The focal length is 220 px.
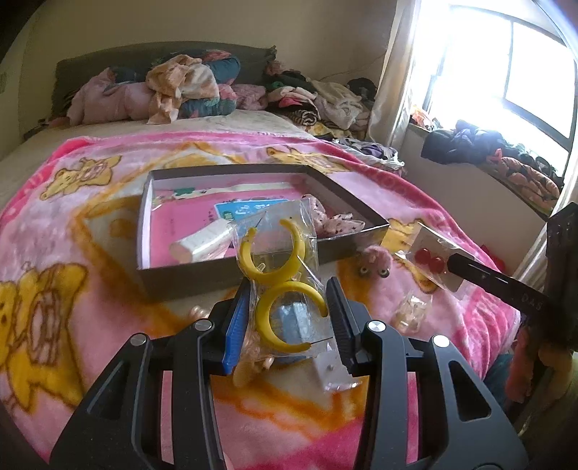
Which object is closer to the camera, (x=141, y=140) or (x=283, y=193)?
(x=283, y=193)

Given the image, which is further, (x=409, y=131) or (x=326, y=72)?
(x=326, y=72)

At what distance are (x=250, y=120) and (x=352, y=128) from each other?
99.5 centimetres

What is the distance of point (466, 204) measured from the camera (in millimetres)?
1175

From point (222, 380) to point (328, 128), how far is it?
5.824ft

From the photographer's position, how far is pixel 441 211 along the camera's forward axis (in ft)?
1.471

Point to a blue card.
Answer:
[245,212]

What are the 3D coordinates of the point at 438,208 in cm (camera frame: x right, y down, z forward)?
(36.7, -5.3, 45.7)

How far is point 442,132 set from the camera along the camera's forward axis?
1.338m

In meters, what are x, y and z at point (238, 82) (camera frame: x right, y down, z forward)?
(-0.425, -1.256, 1.570)

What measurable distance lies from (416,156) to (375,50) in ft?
3.867

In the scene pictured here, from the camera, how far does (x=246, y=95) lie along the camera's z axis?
4.672 feet

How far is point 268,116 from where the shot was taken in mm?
1267

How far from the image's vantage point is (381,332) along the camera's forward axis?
70 mm

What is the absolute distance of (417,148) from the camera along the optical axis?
1.548 m

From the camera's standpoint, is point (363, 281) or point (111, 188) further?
point (111, 188)

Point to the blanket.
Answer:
(72, 224)

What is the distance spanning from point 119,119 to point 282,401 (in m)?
1.357

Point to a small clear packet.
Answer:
(412, 311)

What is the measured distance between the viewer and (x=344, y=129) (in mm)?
1608

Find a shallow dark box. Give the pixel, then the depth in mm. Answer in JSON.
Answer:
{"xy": [231, 269], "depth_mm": 185}
